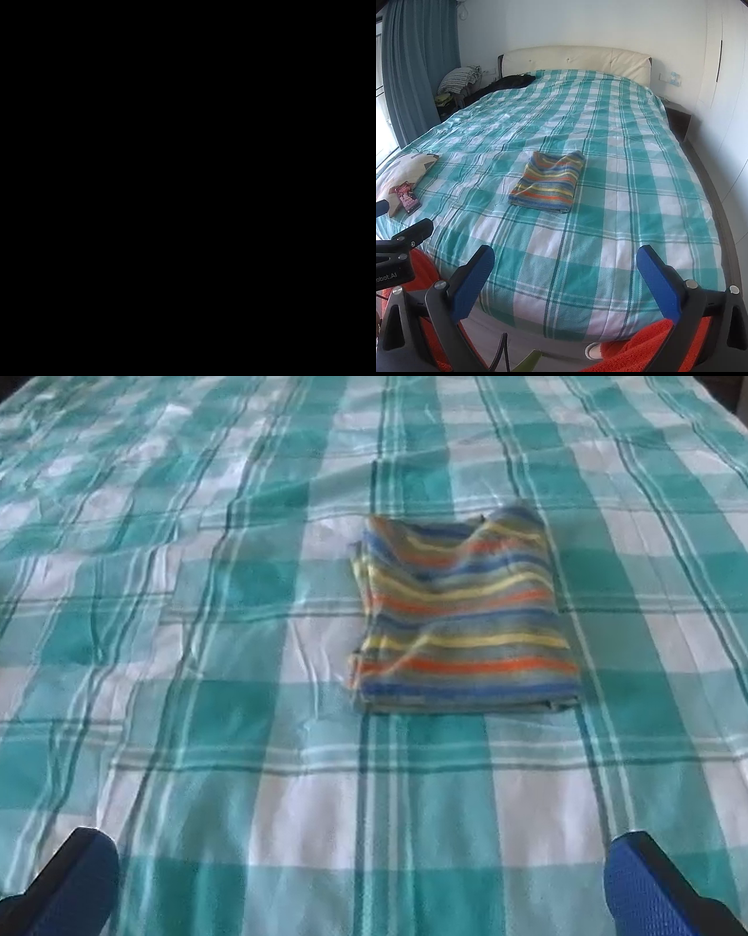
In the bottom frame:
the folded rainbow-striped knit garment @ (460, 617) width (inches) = 7
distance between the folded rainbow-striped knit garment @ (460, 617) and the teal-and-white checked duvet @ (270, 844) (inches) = 10
